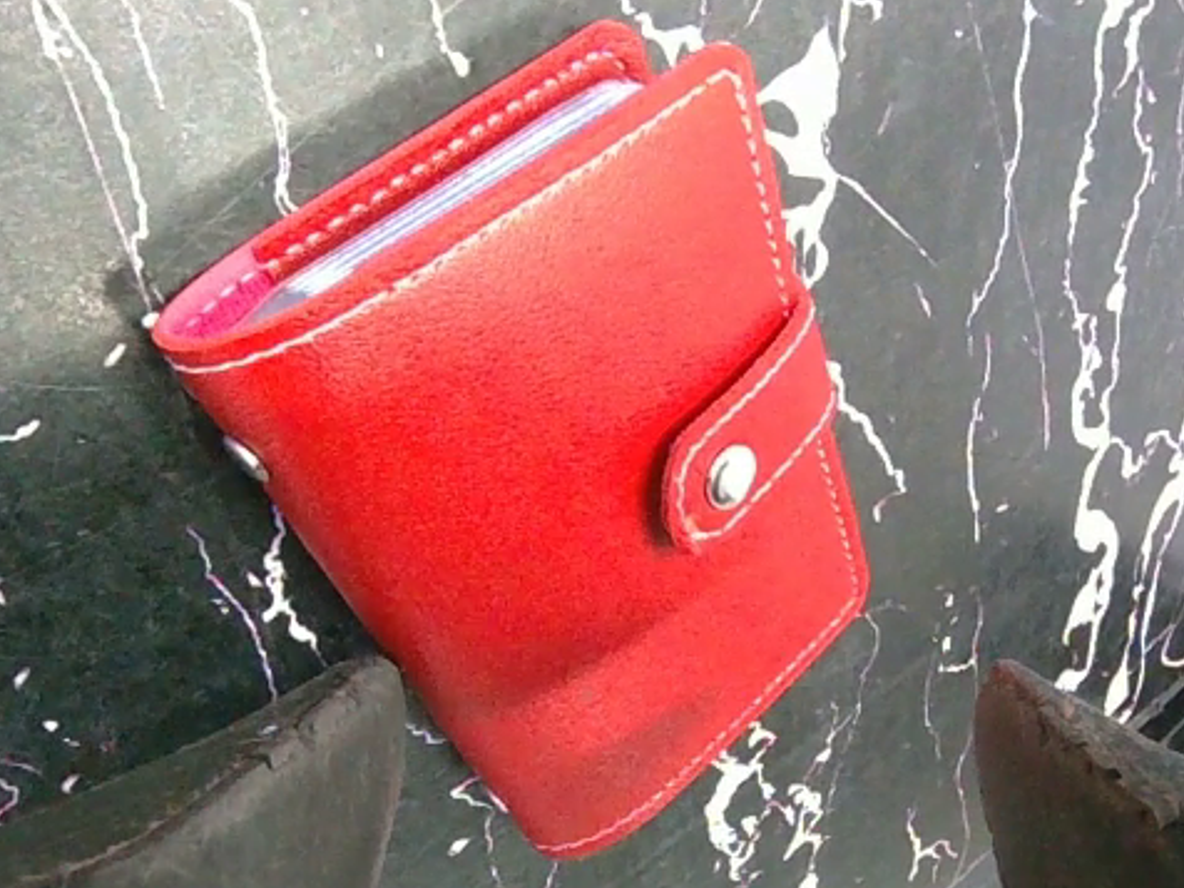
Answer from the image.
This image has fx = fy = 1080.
Input: will need to grip the red card holder, how wide is it
I need it in mm. Answer in JSON.
Output: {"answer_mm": 74}
Input: What's the range from the camera to the red card holder? I need it in mm. Answer in JSON.
Output: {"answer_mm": 130}
